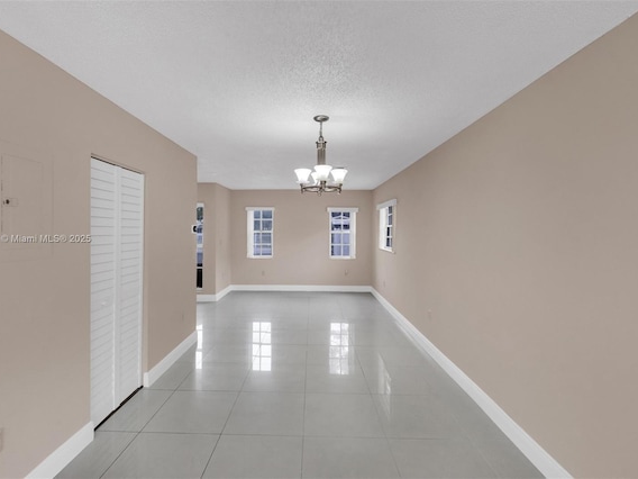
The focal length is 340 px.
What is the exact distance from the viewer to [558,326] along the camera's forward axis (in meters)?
2.02

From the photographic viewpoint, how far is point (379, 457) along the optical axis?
223 centimetres

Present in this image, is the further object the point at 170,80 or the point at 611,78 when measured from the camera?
the point at 170,80

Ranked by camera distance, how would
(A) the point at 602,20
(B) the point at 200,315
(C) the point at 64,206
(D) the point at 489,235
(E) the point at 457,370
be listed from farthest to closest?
(B) the point at 200,315 → (E) the point at 457,370 → (D) the point at 489,235 → (C) the point at 64,206 → (A) the point at 602,20

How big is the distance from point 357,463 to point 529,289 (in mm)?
1585

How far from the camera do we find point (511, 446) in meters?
2.38

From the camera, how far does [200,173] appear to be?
569 centimetres

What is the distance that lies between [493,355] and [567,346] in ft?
2.80

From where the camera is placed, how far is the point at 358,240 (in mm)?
8221

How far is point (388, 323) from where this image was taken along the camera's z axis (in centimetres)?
553

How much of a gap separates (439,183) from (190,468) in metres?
3.51

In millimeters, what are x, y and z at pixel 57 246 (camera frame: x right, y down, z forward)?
(-1584, 45, 1996)

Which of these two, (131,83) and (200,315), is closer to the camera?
(131,83)

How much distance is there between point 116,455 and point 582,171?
128 inches

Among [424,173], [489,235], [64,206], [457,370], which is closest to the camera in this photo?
[64,206]

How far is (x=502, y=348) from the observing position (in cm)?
262

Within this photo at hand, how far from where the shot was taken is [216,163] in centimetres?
483

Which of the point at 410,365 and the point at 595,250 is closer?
the point at 595,250

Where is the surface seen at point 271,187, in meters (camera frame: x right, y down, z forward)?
(-1.07, -1.16, 7.48)

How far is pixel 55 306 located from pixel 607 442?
120 inches

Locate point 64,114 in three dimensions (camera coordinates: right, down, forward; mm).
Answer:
(-1575, -774, 2040)

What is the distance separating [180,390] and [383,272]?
4.68 meters

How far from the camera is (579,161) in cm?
187
